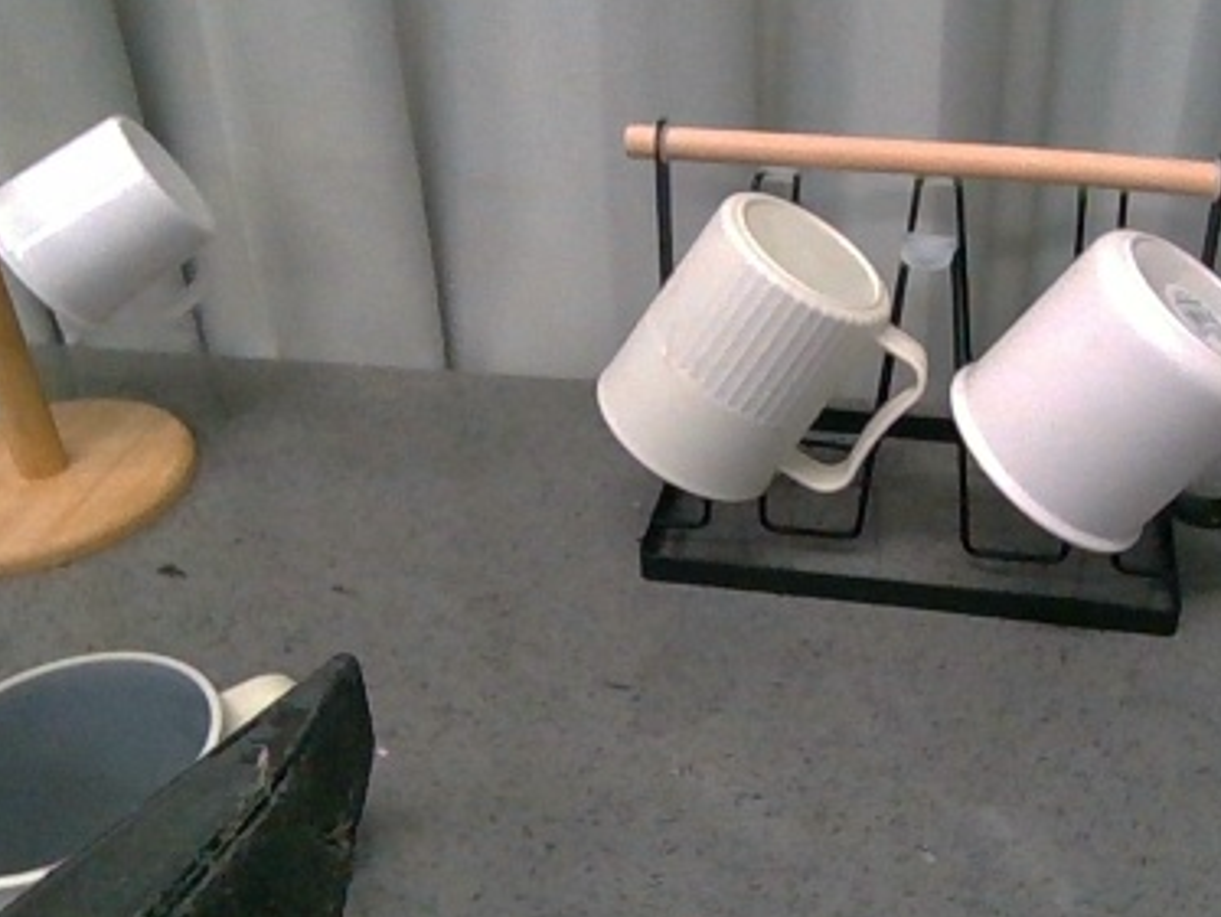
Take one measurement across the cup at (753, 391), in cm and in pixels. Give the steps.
Physical size ≈ 11.6 cm
Endpoints: (682, 488), (858, 249)
Size in pixels = √((858 - 682)² + (488 - 249)²) = 297 px
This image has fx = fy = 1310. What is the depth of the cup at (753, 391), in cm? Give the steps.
Depth = focal length × physical size / size in pixels = 1310 × 11.6 / 297 = 51.2 cm
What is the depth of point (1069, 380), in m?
0.462
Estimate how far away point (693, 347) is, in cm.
48.5
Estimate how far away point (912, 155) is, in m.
0.514
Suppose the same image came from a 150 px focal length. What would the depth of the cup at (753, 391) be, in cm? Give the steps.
Depth = focal length × physical size / size in pixels = 150 × 11.6 / 297 = 5.9 cm
